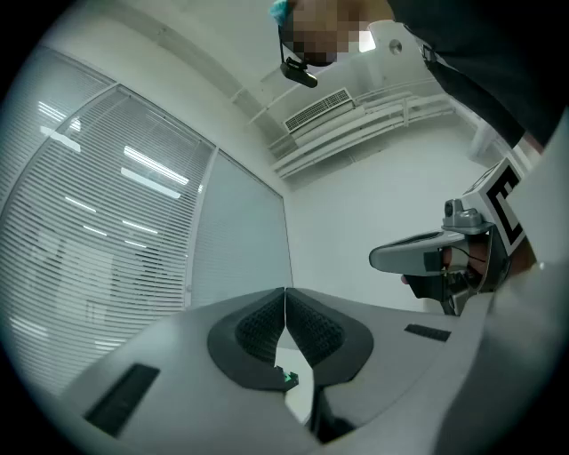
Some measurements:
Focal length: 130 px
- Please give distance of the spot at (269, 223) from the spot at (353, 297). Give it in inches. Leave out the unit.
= 46.6
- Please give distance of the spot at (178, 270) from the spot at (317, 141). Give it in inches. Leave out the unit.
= 78.5
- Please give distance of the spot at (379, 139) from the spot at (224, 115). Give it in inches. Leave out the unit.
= 87.0
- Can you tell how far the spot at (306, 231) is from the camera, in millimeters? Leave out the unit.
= 1692
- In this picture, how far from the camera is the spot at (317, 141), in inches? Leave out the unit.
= 63.0
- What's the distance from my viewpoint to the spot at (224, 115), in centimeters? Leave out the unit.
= 132.2
